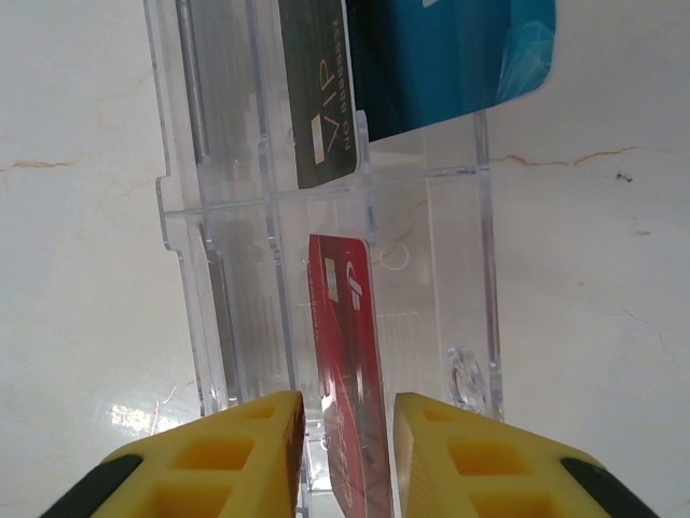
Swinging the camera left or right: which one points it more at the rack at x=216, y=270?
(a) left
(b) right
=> a
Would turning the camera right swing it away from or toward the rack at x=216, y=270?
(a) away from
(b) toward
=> a
